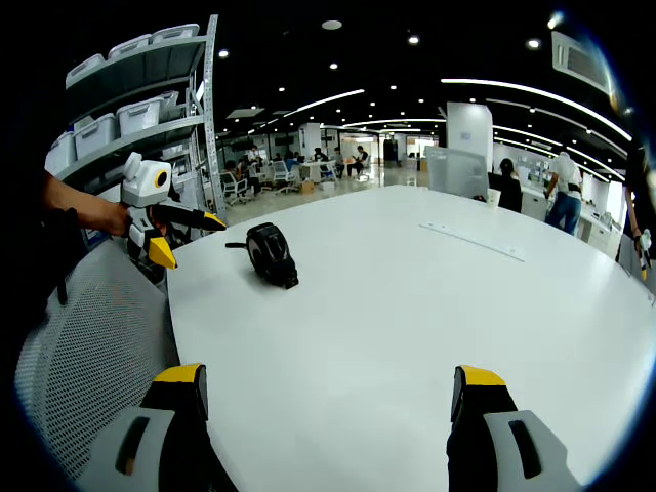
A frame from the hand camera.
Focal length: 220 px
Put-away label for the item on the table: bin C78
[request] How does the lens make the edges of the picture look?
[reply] Dark and curved, like a fisheye view
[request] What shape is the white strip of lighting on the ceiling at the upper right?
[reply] It is a long, thin line.
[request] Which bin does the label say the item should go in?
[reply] The label says it should go in bin C78.
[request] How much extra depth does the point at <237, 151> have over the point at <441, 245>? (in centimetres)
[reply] 429.1 cm
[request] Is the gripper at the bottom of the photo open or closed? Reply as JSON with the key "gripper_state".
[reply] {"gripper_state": "open"}
